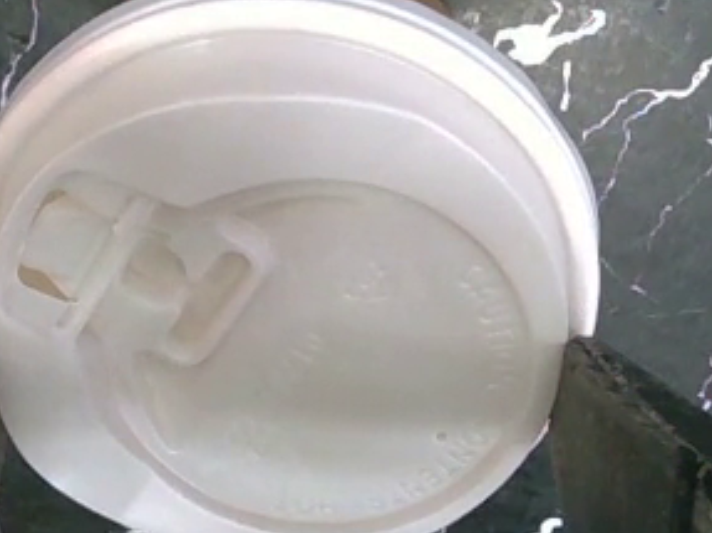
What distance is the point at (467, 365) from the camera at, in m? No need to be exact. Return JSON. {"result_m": 0.14}
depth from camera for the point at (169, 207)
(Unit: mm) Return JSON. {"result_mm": 130}
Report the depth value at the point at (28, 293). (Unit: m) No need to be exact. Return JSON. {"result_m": 0.14}
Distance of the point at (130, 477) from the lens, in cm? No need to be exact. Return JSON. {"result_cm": 15}
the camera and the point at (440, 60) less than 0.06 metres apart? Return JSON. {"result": false}
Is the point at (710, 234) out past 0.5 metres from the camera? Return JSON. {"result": false}
